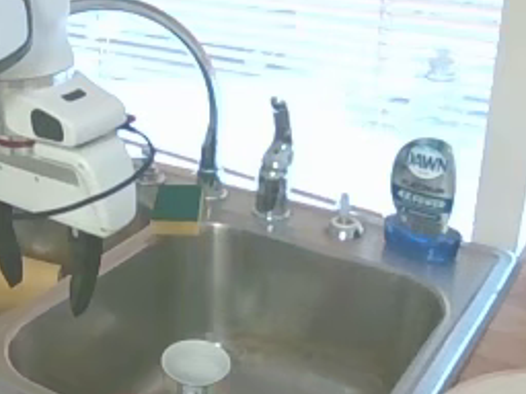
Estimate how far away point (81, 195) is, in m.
0.64
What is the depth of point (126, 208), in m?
0.64
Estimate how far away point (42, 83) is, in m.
0.62
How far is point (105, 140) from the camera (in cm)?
63.3
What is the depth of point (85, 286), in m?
0.70
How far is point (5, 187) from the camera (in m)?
0.69
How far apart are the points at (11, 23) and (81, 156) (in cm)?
11.4
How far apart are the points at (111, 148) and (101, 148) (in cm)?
0.9
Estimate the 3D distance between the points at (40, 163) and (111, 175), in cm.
7.0
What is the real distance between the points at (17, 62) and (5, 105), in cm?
6.1
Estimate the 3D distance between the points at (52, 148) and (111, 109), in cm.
5.6
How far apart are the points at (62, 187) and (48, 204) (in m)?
0.03
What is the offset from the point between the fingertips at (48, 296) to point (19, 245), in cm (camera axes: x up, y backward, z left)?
4.8, -0.9, 2.9
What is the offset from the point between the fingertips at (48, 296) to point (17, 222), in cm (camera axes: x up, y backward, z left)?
6.9, 0.1, 2.9
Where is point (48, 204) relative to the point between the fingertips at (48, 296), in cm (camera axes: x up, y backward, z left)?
8.6, 8.2, -1.4
